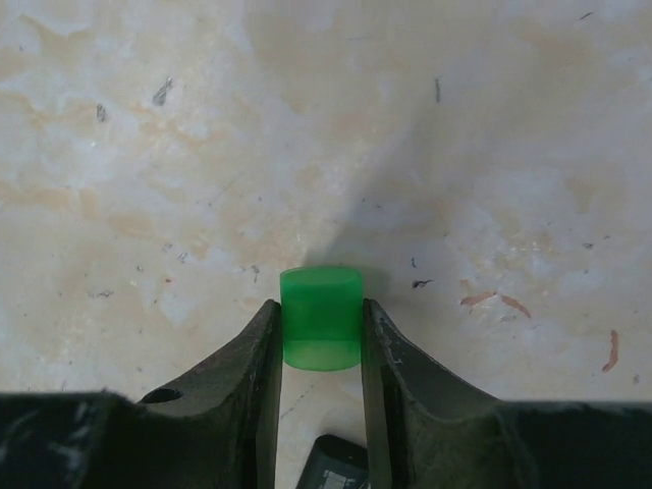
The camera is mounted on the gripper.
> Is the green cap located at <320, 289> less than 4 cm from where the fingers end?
Yes
